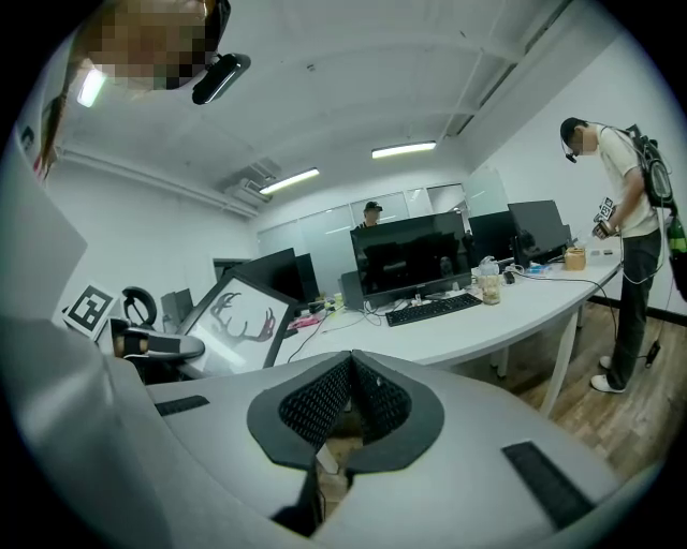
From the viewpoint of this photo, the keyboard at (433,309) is 651 millimeters away.
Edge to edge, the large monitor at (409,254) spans 345 millimeters.
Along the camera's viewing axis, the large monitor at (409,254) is 775 millimeters out.
